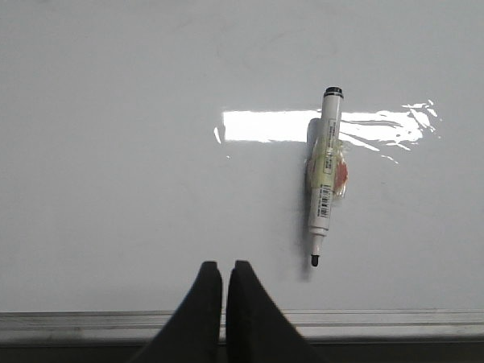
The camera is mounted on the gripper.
Quick one, camera's view: which side of the paper label seen at <324, 177> is farther from the gripper, left or right?
(a) left
(b) right

(b) right

Is the paper label seen at <324, 177> more or less of a hazard to an arm working on the left side of the view than to one on the right?
(a) more
(b) less

(b) less

